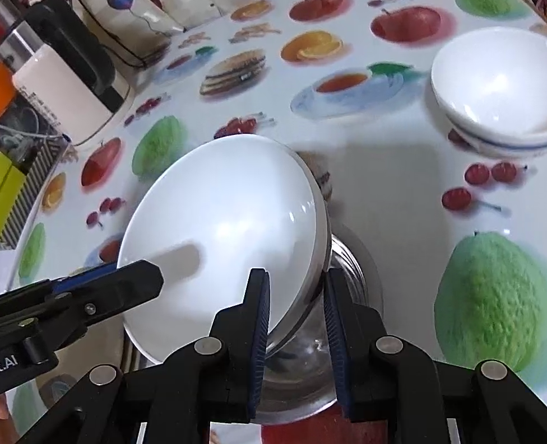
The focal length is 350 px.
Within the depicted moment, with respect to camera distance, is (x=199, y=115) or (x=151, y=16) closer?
(x=199, y=115)

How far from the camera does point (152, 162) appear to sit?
385 mm

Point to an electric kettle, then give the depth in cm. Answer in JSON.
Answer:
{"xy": [68, 74], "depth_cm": 39.9}

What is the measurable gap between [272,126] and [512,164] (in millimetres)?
219

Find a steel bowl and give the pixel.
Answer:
[309,365]

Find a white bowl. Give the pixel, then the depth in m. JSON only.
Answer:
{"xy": [225, 230], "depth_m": 0.186}

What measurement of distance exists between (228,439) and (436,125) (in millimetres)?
279

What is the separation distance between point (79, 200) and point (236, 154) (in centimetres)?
36.2

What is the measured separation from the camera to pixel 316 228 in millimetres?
126

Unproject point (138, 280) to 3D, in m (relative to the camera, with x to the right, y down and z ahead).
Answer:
(-0.063, 0.028, 0.150)

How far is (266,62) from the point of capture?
38.8 cm

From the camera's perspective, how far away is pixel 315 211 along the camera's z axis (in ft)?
0.423

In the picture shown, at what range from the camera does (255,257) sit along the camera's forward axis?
175 mm

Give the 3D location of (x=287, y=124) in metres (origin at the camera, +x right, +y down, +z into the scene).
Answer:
(0.013, -0.092, 0.316)

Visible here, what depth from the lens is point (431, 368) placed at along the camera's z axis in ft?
0.223

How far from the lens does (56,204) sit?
1.499ft

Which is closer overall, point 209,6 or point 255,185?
point 255,185

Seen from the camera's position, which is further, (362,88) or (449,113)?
(362,88)

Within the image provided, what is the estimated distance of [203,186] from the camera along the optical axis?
0.181 metres

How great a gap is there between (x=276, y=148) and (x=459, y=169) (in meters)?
0.148
